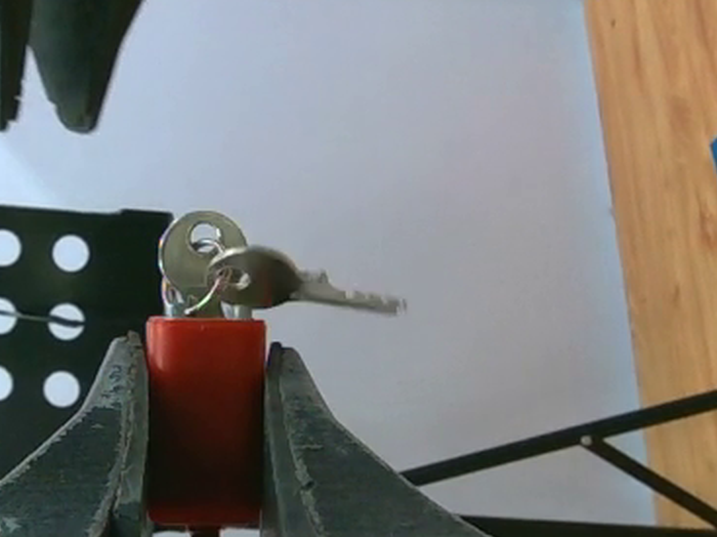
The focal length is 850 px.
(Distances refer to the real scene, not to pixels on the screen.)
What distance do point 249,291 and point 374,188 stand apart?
77.8 cm

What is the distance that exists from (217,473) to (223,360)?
1.6 centimetres

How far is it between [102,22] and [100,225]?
287mm

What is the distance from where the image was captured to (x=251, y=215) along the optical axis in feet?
2.850

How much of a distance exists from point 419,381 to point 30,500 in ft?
2.515

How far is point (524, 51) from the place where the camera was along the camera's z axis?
39.12 inches

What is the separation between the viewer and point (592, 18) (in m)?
0.985

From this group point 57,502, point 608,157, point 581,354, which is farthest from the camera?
point 608,157

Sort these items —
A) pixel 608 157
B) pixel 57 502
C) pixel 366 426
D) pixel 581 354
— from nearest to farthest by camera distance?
pixel 57 502, pixel 366 426, pixel 581 354, pixel 608 157

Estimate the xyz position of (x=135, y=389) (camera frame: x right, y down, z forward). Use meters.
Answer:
(-0.031, 0.017, 0.116)

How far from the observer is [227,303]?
129mm

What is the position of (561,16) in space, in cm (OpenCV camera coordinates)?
(22.9, -29.2, 102.0)

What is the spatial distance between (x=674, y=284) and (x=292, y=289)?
70.9 cm

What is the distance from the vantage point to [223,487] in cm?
12.0

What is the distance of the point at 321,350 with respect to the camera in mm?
830

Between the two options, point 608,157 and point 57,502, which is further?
point 608,157

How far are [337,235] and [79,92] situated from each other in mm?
643

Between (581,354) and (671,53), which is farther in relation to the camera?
(581,354)

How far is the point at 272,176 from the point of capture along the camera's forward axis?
889 millimetres

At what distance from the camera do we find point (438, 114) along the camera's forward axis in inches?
37.26

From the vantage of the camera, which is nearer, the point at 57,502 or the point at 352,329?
the point at 57,502

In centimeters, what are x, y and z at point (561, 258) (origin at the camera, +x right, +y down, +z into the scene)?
(20.2, -1.0, 90.4)

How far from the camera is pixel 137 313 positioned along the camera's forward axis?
503mm
